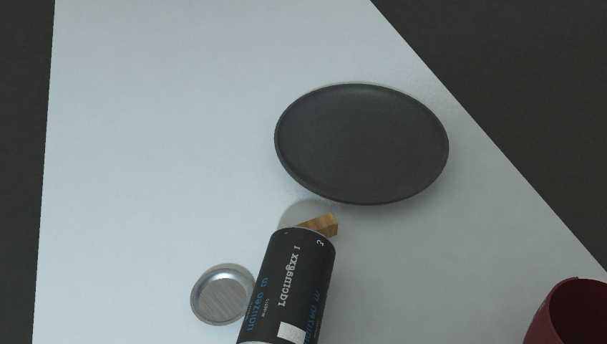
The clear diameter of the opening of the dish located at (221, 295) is 5.6 cm.
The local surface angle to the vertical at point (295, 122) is 61 deg.
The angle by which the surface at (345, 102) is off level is 23 deg.
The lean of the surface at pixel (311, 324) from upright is 35 deg.
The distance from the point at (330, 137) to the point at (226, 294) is 25.0 cm.
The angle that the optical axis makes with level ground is 47 deg.
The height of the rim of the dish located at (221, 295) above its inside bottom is 0.7 cm.
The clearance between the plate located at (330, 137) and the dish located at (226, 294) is 12.1 cm.
